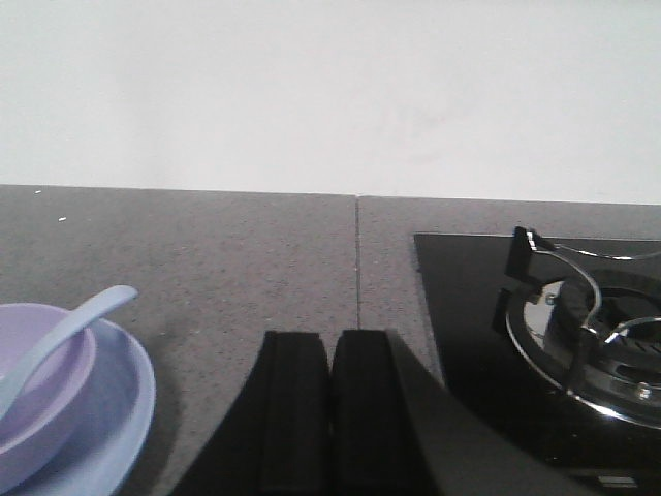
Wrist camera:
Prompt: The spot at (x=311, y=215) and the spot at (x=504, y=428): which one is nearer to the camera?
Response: the spot at (x=504, y=428)

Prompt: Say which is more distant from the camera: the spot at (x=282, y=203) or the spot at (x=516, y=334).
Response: the spot at (x=282, y=203)

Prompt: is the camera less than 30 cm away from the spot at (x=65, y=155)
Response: no

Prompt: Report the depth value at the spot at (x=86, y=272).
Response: about 48.9 cm

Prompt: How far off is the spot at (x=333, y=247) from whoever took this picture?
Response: about 53.7 cm

